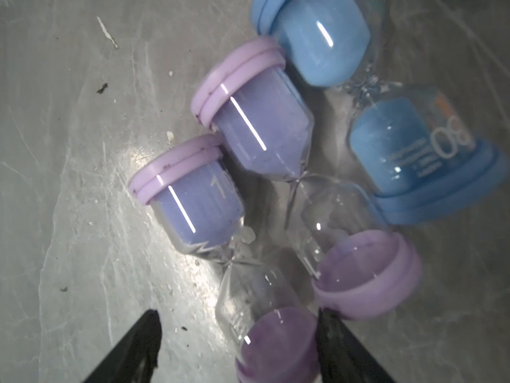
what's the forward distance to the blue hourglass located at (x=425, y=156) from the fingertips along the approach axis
approximately 1.7 cm
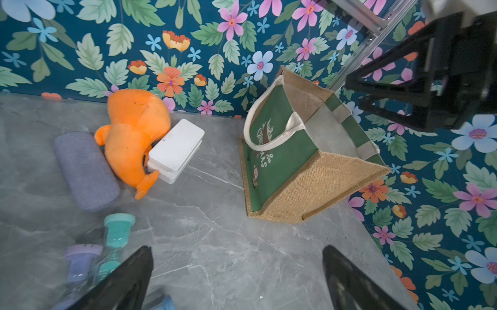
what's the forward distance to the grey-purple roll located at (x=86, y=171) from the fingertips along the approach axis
approximately 18.6 cm
